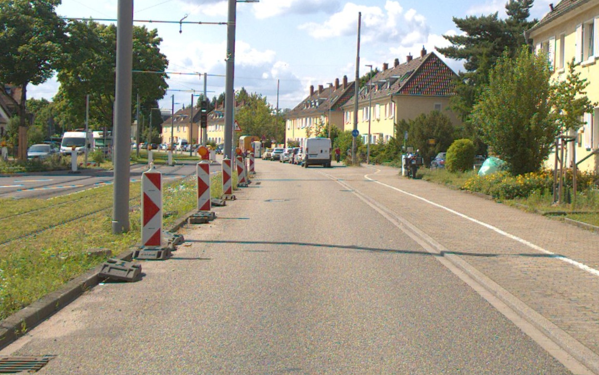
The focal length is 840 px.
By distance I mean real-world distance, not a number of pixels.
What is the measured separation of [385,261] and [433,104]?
66.6 meters

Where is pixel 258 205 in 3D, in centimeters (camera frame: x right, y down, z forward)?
(-107, 44, 2228)

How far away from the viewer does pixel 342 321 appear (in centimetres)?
746

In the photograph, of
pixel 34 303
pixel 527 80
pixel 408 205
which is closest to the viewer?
pixel 34 303

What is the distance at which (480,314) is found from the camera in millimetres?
7930

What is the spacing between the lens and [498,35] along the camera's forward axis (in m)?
74.1

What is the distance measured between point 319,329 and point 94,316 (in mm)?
2196

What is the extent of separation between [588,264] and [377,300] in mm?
4021

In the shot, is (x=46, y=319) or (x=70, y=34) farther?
(x=70, y=34)

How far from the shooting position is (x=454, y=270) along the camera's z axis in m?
10.7

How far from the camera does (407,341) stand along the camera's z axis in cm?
672

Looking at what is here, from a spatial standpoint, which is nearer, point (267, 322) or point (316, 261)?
point (267, 322)

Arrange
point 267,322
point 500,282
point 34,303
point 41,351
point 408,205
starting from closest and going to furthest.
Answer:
point 41,351, point 267,322, point 34,303, point 500,282, point 408,205

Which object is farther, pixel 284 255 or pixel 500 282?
pixel 284 255

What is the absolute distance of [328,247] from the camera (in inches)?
507

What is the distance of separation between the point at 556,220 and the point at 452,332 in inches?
446

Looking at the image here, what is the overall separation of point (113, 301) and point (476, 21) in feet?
228

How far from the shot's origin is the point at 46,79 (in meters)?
51.8

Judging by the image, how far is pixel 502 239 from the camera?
14.3 m

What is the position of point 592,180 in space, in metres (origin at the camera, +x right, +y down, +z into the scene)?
(9.03, -0.20, 25.53)

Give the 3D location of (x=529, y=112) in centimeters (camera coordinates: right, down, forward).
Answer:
(732, -227, 2640)

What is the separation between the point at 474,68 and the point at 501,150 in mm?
48449

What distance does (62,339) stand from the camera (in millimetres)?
6972
